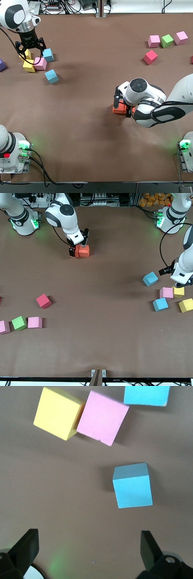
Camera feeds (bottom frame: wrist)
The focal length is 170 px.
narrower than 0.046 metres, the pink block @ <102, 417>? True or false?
False
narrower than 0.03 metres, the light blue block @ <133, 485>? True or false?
False
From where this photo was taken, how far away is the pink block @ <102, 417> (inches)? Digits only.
10.1
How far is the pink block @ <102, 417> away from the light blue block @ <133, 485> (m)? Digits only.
0.122
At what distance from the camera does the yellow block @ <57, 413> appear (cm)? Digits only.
26.2
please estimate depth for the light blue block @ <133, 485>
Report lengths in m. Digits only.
0.296
